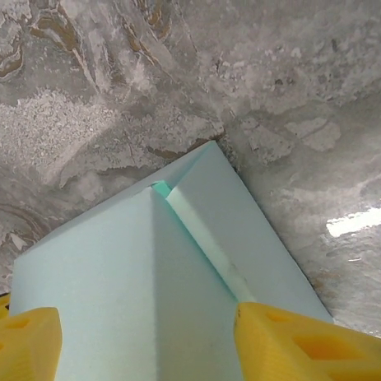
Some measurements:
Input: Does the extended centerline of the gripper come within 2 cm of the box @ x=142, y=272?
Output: yep
